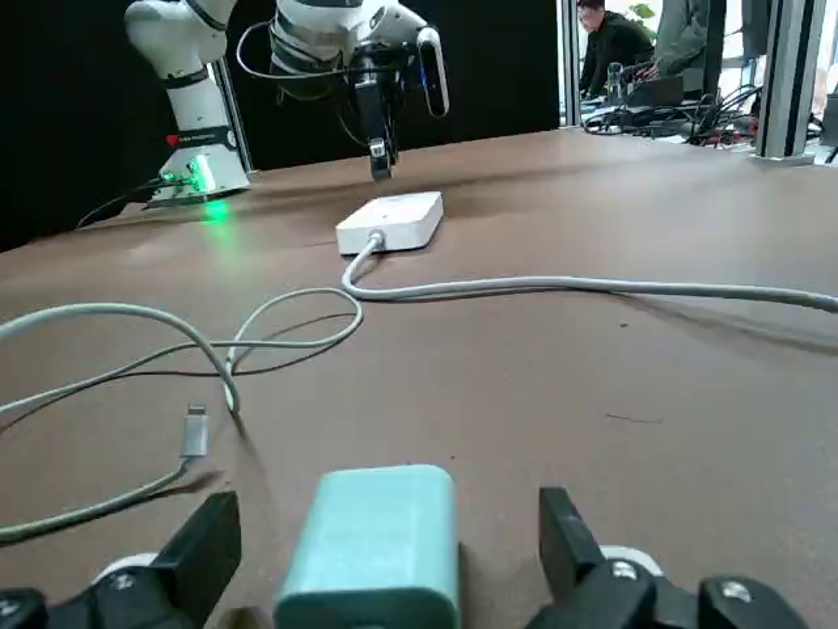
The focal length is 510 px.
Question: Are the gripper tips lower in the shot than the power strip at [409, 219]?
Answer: Yes.

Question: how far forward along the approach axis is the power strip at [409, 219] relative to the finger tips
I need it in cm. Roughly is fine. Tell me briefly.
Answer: 34 cm more.

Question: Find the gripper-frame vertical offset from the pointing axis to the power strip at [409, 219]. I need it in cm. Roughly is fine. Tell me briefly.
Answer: It's 11 cm up in the gripper's frame.

